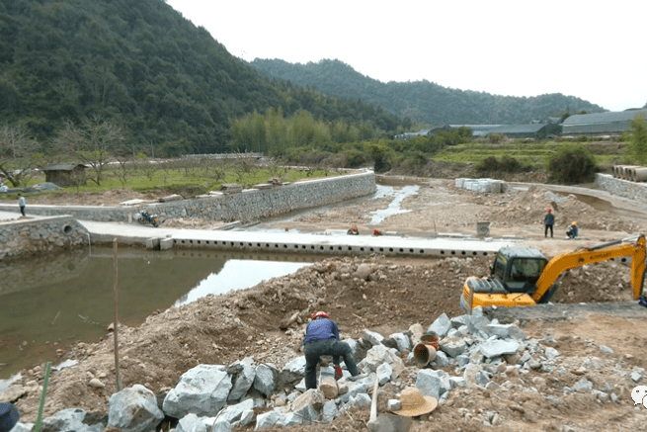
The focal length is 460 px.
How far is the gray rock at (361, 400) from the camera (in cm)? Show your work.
Edges: (349, 400), (371, 400)
True size ≈ 26.2 cm
Apparent size = 371 - 349 = 22 px
Distance from the camera = focal length * true size / apparent size = 460 * 26.2 / 22 = 547.8 cm
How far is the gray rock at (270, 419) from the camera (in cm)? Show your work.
Edges: (255, 425), (281, 416)
True size ≈ 32.5 cm
Apparent size = sqrt((281 - 255)^2 + (425 - 416)^2) = 28 px
Distance from the camera = focal length * true size / apparent size = 460 * 32.5 / 28 = 533.9 cm
